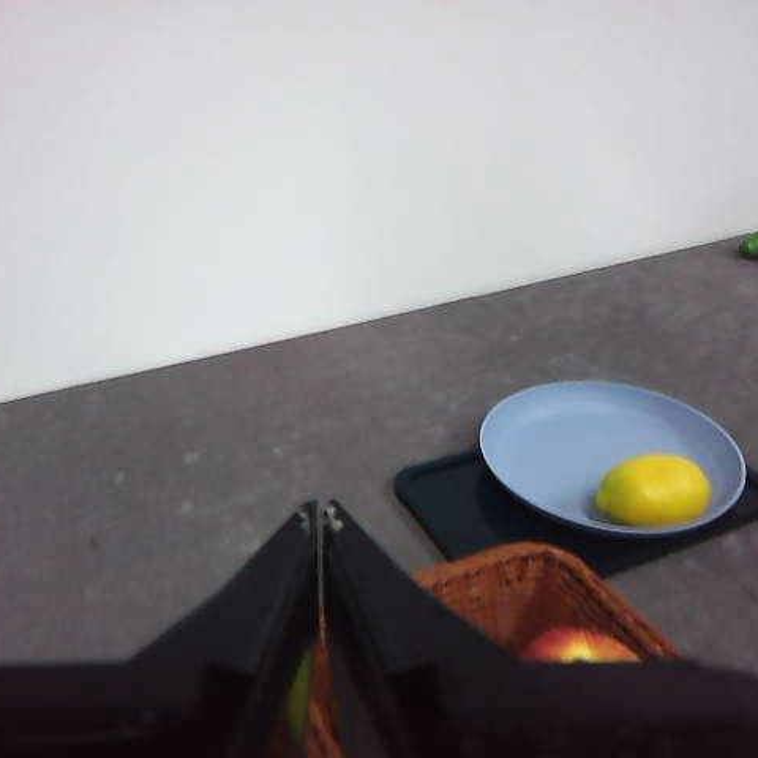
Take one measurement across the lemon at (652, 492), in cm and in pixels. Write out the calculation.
True span ~ 5.4 cm
Opposite edges: (652, 454), (652, 526)
Apparent span = 526 - 454 = 72 px
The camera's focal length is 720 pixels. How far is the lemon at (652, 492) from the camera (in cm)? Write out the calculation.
Distance from the camera = focal length * true span / apparent span = 720 * 5.4 / 72 = 54.0 cm
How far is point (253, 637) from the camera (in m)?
0.084
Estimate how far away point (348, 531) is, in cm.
11.5
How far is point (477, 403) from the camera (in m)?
0.722
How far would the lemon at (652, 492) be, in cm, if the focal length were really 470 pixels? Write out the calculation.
Distance from the camera = focal length * true span / apparent span = 470 * 5.4 / 72 = 35.2 cm
